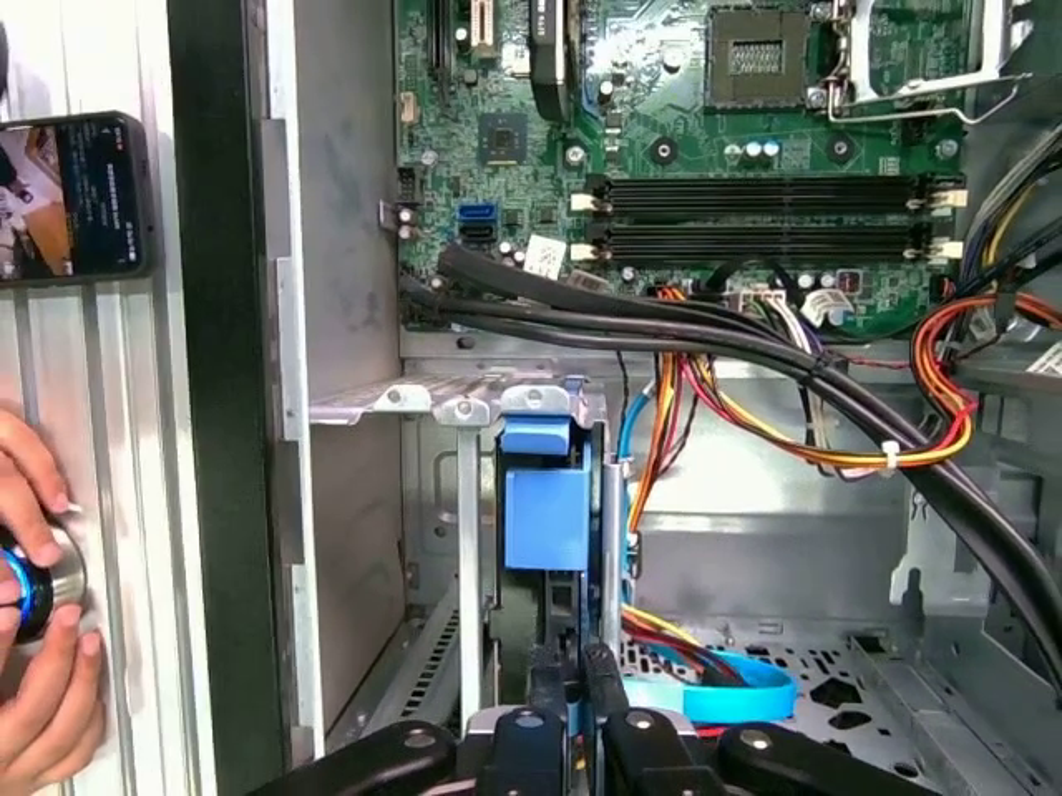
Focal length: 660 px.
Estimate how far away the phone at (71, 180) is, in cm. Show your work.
Actual size ≈ 7.9 cm
Edges: (68, 117), (77, 281)
Size in the image = √((77 - 68)² + (281 - 117)²) = 164 px
Distance from the camera = focal length × actual size / size in the image = 660 × 7.9 / 164 = 31.8 cm
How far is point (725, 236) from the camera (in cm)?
28.4
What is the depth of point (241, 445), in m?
0.157
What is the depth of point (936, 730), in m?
0.252
